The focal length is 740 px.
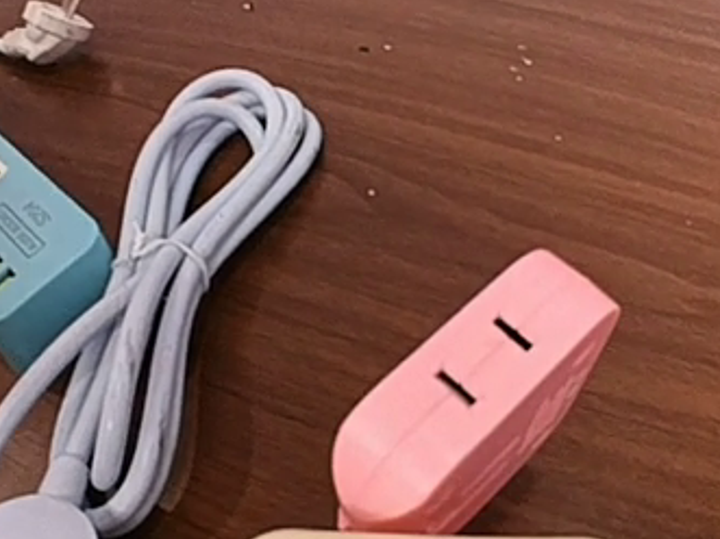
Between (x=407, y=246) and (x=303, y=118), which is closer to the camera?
(x=407, y=246)

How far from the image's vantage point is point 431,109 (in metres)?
0.286

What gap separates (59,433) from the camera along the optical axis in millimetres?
188

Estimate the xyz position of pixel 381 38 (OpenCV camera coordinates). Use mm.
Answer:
(9, -104, 322)

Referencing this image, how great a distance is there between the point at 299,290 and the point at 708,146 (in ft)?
0.542

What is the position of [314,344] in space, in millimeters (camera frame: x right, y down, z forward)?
(-14, 22, 220)

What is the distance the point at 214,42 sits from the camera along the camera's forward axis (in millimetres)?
336

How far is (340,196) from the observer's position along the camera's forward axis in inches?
10.21

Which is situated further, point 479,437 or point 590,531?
point 590,531

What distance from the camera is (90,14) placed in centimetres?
37.5

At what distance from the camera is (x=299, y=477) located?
0.193m

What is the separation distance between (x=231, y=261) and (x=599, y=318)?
6.16 inches

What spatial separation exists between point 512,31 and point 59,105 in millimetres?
209

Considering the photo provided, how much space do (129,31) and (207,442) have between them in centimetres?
24.1

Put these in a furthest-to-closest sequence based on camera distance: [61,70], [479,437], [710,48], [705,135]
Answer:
[61,70]
[710,48]
[705,135]
[479,437]

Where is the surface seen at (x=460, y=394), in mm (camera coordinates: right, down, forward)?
(14, 18, 103)

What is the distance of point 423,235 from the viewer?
0.244 meters

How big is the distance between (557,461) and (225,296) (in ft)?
0.380

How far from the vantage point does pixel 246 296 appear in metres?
0.235

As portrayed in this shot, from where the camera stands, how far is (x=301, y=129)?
0.268 m

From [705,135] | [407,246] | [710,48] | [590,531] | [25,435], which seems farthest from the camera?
[710,48]

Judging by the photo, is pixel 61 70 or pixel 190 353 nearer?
pixel 190 353

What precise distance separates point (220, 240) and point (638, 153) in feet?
0.507
